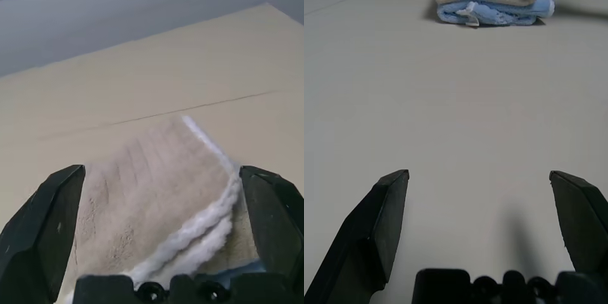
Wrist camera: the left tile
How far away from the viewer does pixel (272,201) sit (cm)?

about 9.8cm

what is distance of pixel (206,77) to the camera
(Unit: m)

about 0.615m

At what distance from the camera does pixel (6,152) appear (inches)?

about 20.6in

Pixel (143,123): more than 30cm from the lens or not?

yep

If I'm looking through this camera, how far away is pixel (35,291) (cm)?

about 8.1cm

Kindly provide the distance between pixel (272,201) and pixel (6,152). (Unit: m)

about 0.525m

